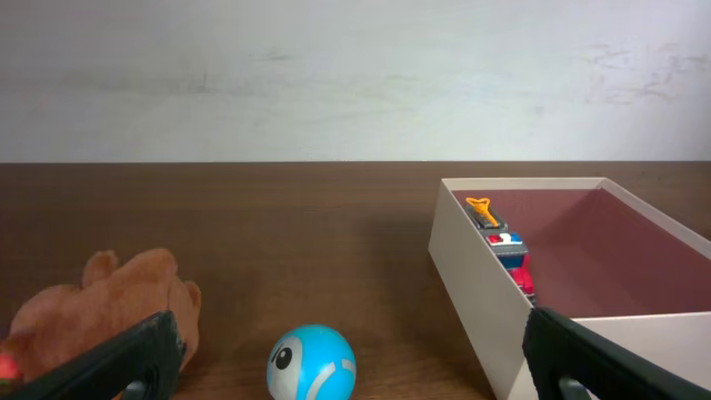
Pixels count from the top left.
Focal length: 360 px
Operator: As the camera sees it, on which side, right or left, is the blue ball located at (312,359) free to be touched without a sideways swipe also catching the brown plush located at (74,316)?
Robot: right
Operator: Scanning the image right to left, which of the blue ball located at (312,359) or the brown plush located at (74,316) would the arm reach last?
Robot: the brown plush
